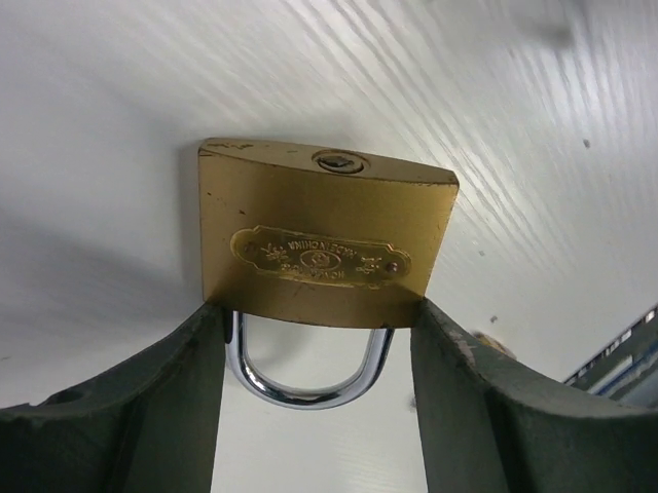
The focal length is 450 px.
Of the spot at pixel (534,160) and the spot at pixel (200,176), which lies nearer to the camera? The spot at pixel (200,176).
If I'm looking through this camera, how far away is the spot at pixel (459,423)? 3.4 inches.
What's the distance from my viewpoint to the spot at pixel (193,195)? 4.9 inches.
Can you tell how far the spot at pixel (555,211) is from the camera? 7.8 inches.
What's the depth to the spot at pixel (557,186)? 7.4 inches.
